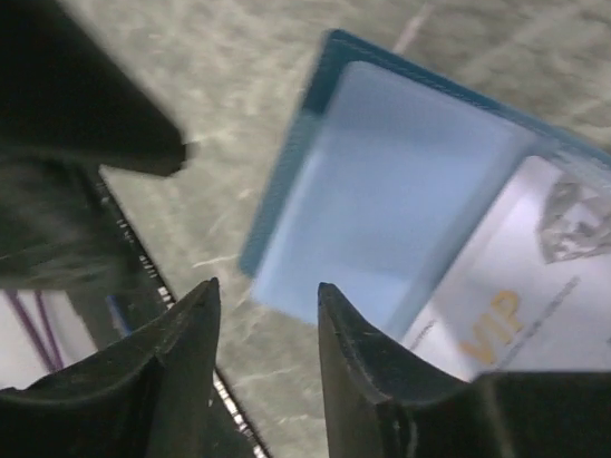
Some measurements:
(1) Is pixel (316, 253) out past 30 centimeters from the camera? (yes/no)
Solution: no
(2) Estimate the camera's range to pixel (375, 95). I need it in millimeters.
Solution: 142
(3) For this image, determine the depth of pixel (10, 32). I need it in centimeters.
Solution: 10.8
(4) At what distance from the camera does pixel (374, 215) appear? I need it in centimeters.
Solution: 16.1
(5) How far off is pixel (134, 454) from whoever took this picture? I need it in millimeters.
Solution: 66
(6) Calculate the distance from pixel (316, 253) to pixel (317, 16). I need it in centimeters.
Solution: 10.4
